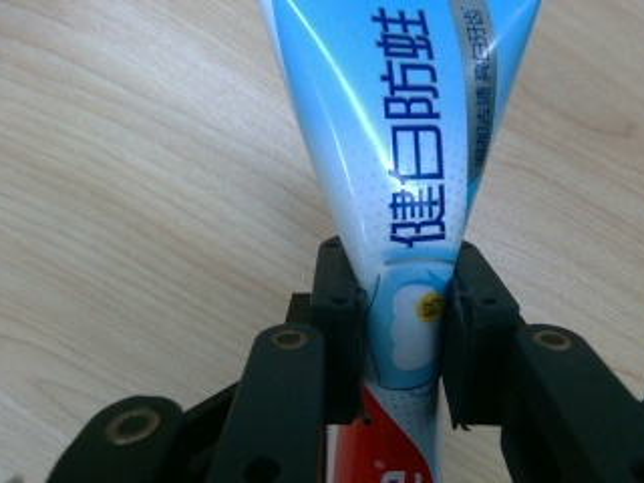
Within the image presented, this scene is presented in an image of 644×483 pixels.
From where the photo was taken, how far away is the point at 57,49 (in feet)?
0.62

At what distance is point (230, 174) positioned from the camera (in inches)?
7.37

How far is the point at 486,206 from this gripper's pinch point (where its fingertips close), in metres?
0.10

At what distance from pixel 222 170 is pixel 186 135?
0.02 m

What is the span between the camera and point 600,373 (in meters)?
0.06

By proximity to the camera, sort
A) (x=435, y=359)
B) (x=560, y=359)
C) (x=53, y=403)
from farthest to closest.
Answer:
(x=53, y=403), (x=435, y=359), (x=560, y=359)

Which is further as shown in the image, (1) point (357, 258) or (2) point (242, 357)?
(2) point (242, 357)

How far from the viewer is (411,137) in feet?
0.25

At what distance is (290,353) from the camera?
0.07 m

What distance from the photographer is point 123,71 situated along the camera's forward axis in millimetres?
188

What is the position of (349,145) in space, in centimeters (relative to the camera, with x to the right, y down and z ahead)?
(0.5, -1.7, 7.7)

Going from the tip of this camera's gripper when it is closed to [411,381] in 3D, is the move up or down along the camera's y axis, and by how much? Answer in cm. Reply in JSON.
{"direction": "down", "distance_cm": 2.0}

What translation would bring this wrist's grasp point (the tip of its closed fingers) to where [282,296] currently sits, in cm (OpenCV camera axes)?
(-3.4, 1.5, 7.4)

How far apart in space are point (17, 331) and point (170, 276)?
0.06m

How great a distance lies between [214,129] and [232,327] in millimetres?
83

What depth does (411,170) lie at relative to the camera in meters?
0.08

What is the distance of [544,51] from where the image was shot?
189 millimetres

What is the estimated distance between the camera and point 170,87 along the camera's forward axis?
18.8 cm

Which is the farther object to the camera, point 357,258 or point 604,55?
point 604,55

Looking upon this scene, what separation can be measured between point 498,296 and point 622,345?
0.504 feet

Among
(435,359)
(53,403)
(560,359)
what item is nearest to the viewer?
(560,359)

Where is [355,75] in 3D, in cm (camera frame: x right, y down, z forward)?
(0.6, -2.8, 7.4)

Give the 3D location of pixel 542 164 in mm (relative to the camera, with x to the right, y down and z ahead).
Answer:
(98, -35, 187)

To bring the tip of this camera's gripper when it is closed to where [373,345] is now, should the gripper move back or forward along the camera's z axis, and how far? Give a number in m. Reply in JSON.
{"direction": "back", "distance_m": 0.024}

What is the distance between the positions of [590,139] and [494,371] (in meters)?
0.16

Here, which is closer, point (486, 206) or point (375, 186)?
point (375, 186)

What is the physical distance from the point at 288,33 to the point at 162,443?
0.07 m
